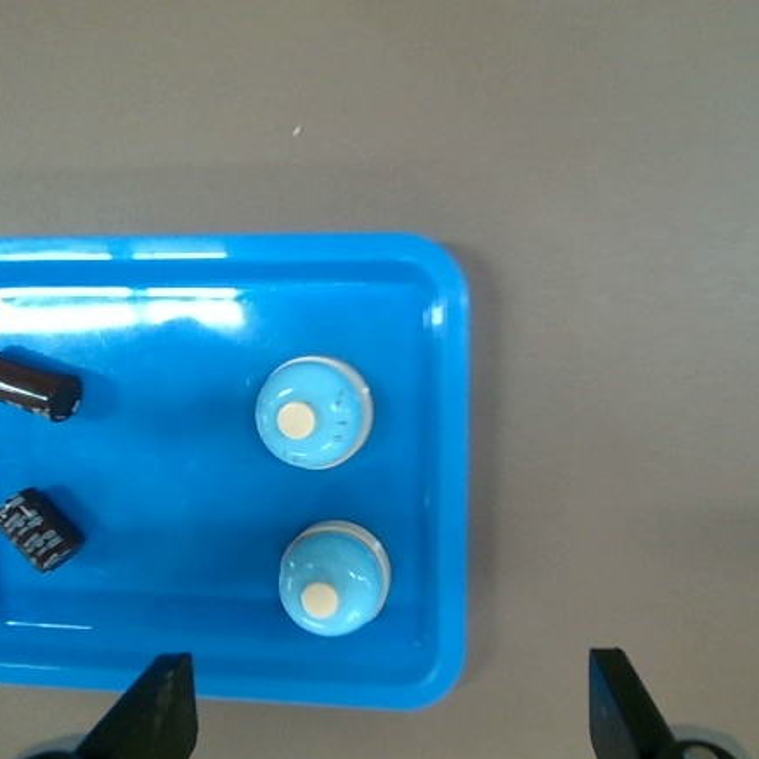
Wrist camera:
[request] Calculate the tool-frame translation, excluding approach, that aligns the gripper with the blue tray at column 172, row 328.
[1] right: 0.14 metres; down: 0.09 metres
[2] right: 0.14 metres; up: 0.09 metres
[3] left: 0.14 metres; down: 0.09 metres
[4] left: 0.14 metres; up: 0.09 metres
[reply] 4
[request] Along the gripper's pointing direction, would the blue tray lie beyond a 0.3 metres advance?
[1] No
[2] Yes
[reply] 1
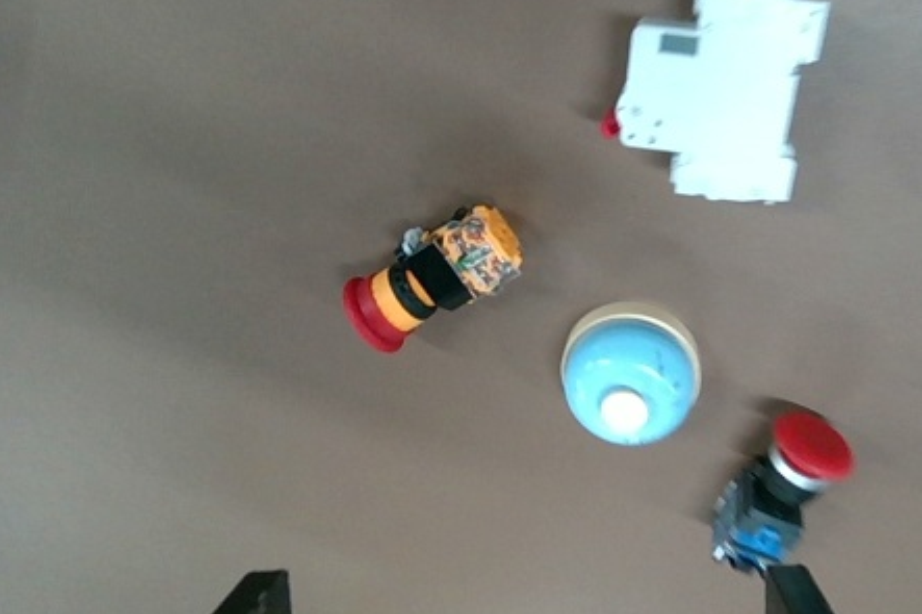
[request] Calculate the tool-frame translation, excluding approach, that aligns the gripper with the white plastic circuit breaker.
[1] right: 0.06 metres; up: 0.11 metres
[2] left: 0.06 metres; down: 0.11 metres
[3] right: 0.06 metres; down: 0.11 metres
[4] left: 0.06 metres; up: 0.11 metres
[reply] 1
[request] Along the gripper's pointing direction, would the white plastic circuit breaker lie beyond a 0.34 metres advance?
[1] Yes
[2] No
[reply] 2
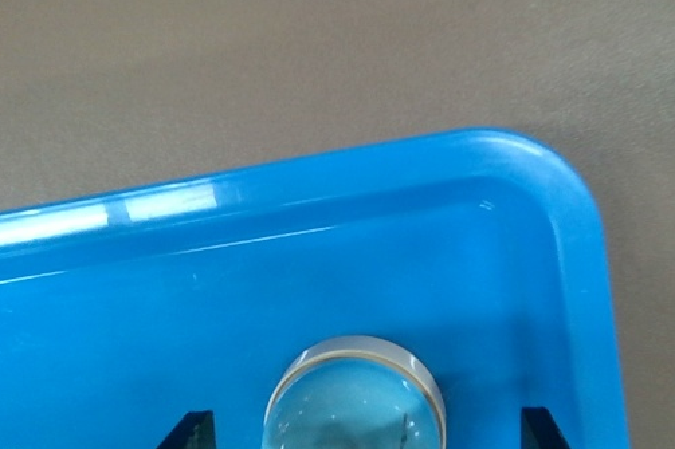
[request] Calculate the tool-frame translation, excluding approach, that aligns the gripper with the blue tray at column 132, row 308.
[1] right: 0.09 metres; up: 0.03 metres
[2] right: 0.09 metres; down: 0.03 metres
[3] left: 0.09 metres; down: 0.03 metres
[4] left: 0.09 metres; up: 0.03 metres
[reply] 4
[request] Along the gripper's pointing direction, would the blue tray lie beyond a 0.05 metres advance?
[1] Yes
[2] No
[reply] 2
